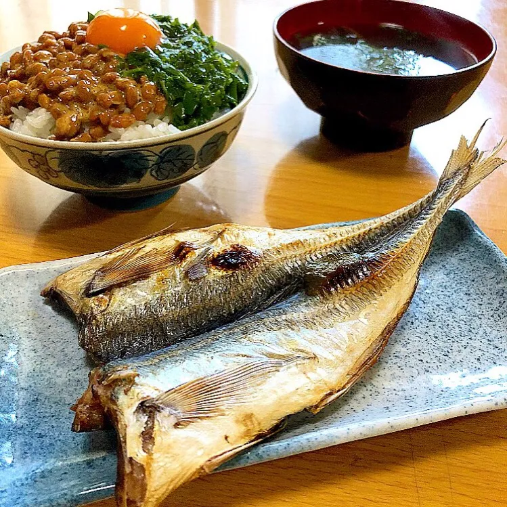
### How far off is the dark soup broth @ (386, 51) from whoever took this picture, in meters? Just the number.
0.475

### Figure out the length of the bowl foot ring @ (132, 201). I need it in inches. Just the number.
1.8

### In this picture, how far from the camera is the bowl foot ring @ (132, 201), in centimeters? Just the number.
42.1

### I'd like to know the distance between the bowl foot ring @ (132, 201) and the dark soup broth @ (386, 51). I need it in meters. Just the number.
0.174

